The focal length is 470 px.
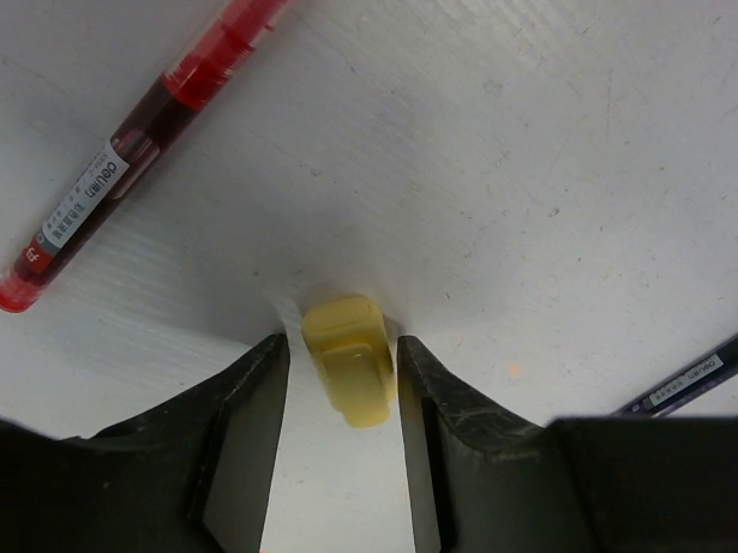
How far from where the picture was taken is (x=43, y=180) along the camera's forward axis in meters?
0.10

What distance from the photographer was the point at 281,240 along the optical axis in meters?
0.12

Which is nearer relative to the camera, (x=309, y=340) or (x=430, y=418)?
(x=430, y=418)

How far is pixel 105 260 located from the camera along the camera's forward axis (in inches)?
4.74

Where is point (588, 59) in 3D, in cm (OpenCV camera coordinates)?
(4.7, -4.6, 10.1)

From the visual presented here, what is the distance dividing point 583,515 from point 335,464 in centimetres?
18.0

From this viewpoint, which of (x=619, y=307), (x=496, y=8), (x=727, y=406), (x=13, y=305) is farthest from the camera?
(x=727, y=406)

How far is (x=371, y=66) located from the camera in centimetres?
9.7

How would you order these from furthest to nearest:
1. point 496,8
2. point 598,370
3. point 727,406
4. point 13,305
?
point 727,406 > point 598,370 > point 13,305 > point 496,8

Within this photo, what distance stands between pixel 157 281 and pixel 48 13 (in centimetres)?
6.5

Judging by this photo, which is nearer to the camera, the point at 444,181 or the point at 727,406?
the point at 444,181

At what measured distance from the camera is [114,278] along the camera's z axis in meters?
0.12

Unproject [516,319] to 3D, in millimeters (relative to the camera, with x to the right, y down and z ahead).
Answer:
(48, 14, 155)

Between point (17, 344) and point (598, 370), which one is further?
point (598, 370)

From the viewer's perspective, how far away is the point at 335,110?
0.335ft

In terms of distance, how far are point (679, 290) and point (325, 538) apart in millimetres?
216

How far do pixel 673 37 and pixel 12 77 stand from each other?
0.442ft

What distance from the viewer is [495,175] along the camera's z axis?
0.12 m

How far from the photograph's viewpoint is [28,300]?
11.7 centimetres

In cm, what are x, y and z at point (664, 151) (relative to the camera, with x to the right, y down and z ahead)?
(7.4, -3.1, 11.9)

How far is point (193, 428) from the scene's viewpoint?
0.251 ft

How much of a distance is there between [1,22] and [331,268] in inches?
3.38

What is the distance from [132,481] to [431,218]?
0.299 feet
